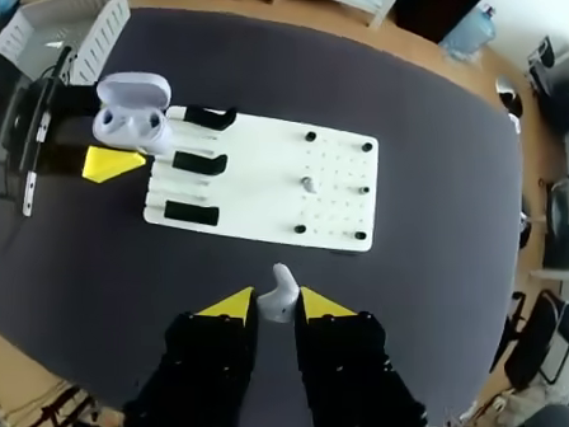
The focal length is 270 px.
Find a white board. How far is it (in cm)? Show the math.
Pixel: (259, 196)
Endpoints: (256, 239), (273, 119)
Size in the image = sqrt((273 - 256)**2 + (239 - 119)**2) = 121 px
Real size ~ 15.6 cm
Depth = focal length * real size / size in the image = 270 * 15.6 / 121 = 34.8 cm
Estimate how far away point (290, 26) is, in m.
0.383
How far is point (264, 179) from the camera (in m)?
0.335
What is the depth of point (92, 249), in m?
0.297
